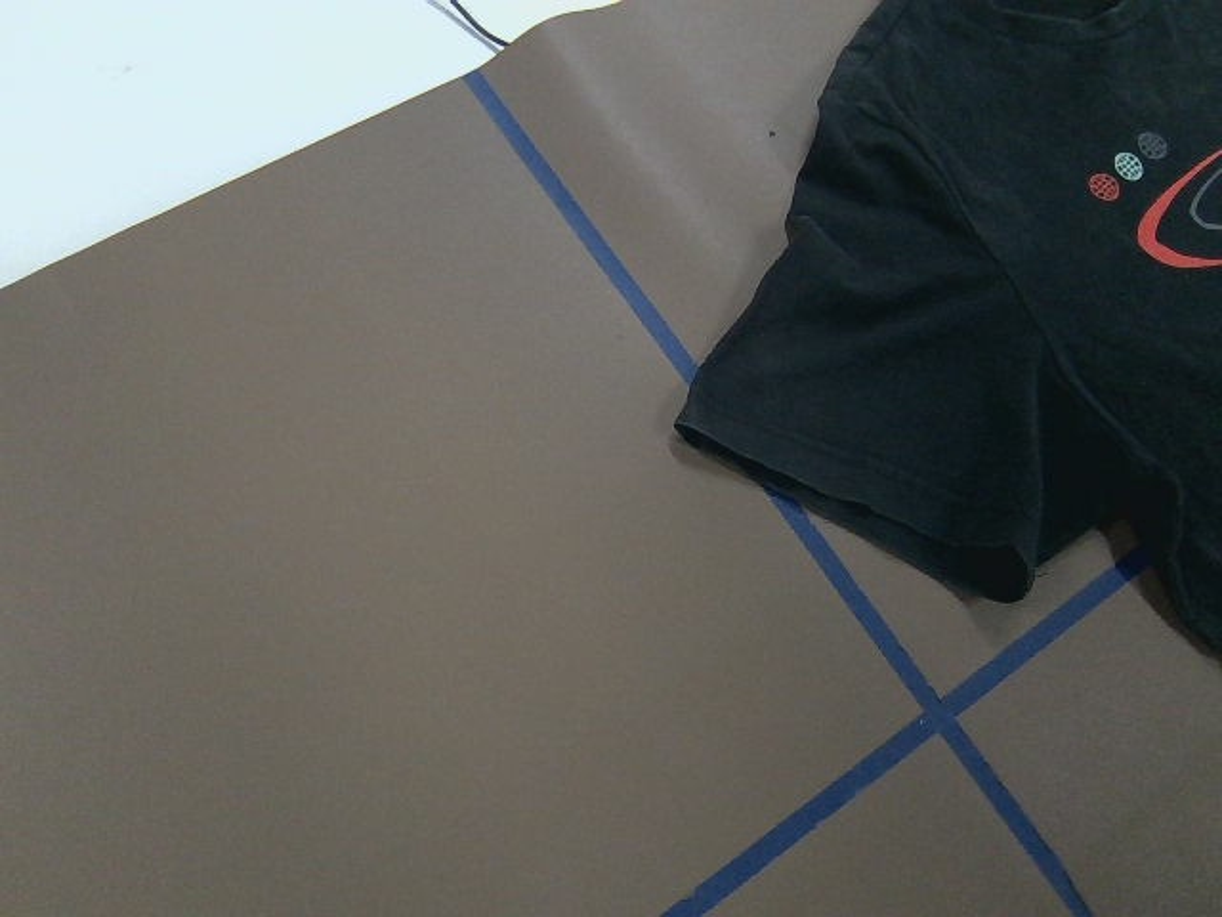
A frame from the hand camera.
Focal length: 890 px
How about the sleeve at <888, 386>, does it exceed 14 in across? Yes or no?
No.
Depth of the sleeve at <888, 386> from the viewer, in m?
The depth is 0.437 m.
